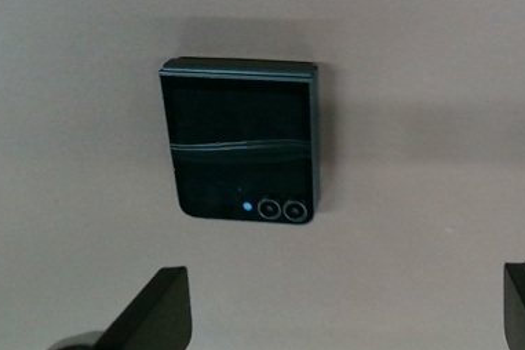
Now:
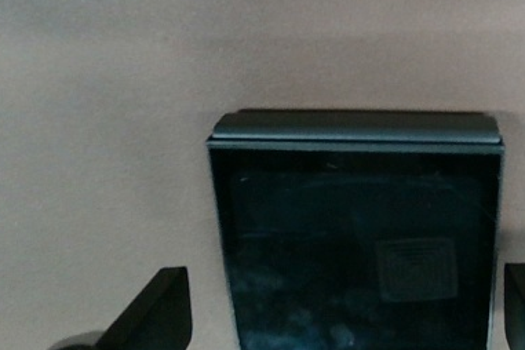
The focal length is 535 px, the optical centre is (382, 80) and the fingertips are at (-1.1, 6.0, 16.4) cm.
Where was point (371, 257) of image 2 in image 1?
[248, 137]
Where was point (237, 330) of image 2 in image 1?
[176, 181]
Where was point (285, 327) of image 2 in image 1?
[204, 180]
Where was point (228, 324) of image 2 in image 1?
[170, 178]
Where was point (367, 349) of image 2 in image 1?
[248, 193]
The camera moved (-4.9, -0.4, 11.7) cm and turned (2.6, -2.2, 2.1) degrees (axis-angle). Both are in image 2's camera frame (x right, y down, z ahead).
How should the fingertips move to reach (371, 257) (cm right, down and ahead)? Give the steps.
Same point in image 1: (248, 137)
Lens distortion: small
Corrected for the turn = (248, 137) rotated by (-2.6, 2.2, -2.1) degrees = (271, 166)
Disparity in x = 271 - 371 = -100 px
Pixels from centre = 271 - 382 = -111 px
Depth = (focal length · move right - pixels from centre · move ahead) / disparity = (535 · (-4.9) - (-111) · 11.7) / (-100) = (-2621.5 - (-1298.7)) / (-100) = -1322.8 / (-100) = 13.2 cm
Right of the camera = (x - centre x) · depth / focal length = (371 - 382) · 13.2 / 535 = -0.3 cm
Down from the camera = (y - centre y) · depth / focal length = (257 - 80) · 13.2 / 535 = 4.4 cm
From the fingertips = (right, down, depth) - fingertips = (-0.3, 4.4, 13.2) - (-1.1, 6.0, 16.4) = (0.8, -1.6, -3.2) cm
Would closing now pinch that exact spot? no
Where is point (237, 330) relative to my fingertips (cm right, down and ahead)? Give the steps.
Same point in image 1: (176, 181)
Lens distortion: small
Corrected for the turn = (176, 181) rotated by (-2.6, 2.2, -2.1) degrees = (202, 212)
Disparity in y = 212 - 330 = -118 px
Pixels from centre = 212 - 80 = 132 px
Depth = (focal length · move down - pixels from centre · move ahead) / disparity = (535 · (-0.4) - 132 · 11.7) / (-118) = (-214 - 1544.4) / (-118) = -1758.4 / (-118) = 14.9 cm
Right of the camera = (x - centre x) · depth / focal length = (237 - 382) · 14.9 / 535 = -4.0 cm
Down from the camera = (y - centre y) · depth / focal length = (330 - 80) · 14.9 / 535 = 7.0 cm
From the fingertips = (right, down, depth) - fingertips = (-4.0, 7.0, 14.9) - (-1.1, 6.0, 16.4) = (-2.9, 1.0, -1.5) cm
Would closing now pinch that exact spot? maybe
